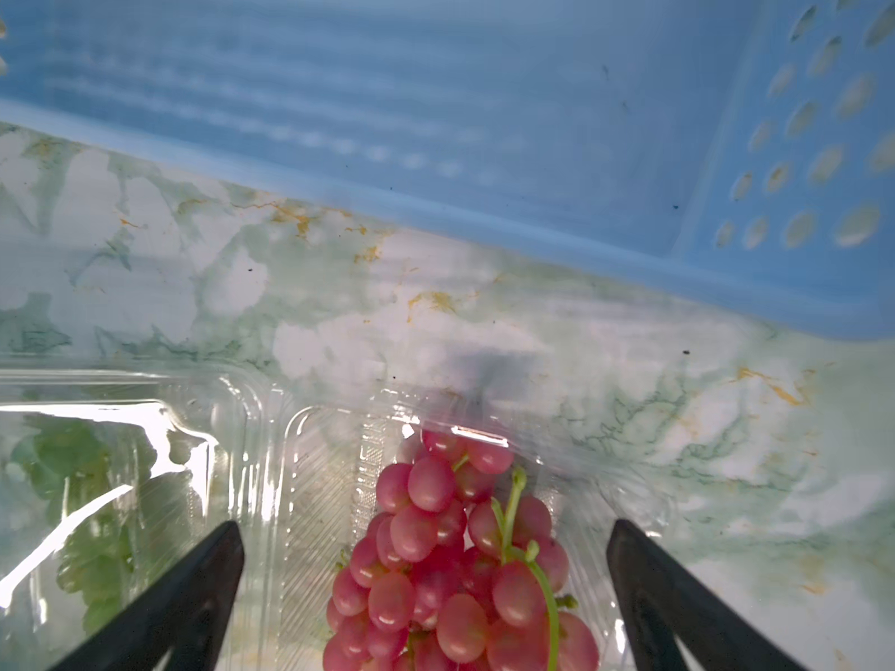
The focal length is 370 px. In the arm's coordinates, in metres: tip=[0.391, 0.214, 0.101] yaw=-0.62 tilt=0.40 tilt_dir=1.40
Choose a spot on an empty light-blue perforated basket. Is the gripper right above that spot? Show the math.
Empty light-blue perforated basket: at (497, 117)
Going straight down, the gripper lands at: (440, 454)
Error right in the image ≈ 0.018 m
Error up in the image ≈ 0.126 m
Image right, in the arm's axes = (cos(yaw), sin(yaw)) = (cos(-0.62), sin(-0.62)) = (0.814, -0.581)
Image up, in the arm's axes = (-sin(yaw), cos(yaw)) = (0.581, 0.814)
Move = error right * image right + error up * image up = 0.018 * (0.814, -0.581) + 0.126 * (0.581, 0.814) = (0.088, 0.092) m
Goal = tip + move = (0.391, 0.214) + (0.088, 0.092) = (0.479, 0.306) m
Distance to move = sqrt(0.088^2 + 0.092^2) = 0.127 m
Lined up (within 0.02 m)? 0.127 >= 0.02, so no
